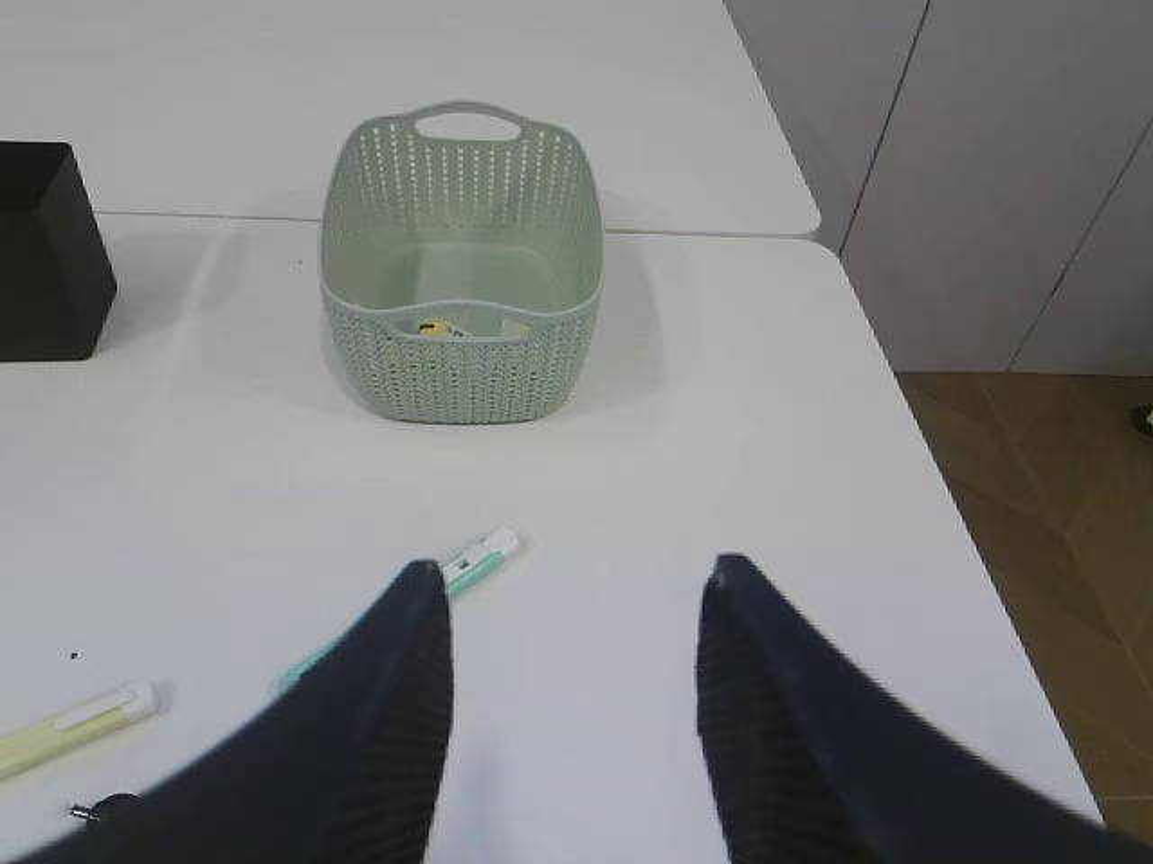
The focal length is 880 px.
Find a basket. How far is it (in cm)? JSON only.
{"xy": [462, 247], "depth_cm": 62.9}
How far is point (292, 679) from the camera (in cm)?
38.4
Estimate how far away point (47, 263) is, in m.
0.472
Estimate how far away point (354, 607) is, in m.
0.417
